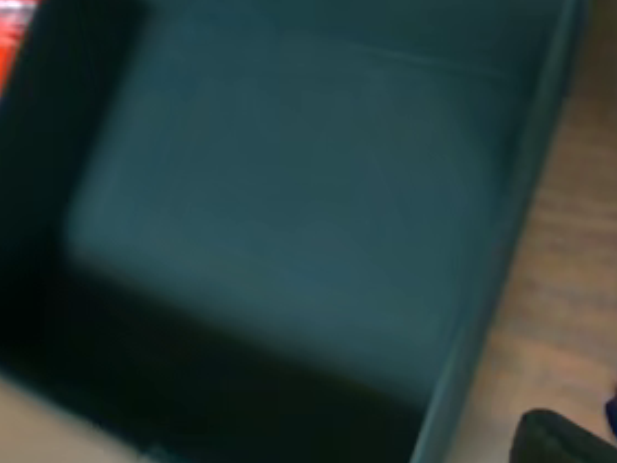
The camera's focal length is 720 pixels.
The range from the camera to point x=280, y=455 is 28.6 centimeters.
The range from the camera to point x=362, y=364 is 28.6 centimeters.
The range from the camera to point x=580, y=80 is 29.3 centimeters.
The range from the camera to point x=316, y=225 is 30.3 centimeters.
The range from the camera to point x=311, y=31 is 31.4 centimeters.
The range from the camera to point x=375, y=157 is 30.2 centimeters.
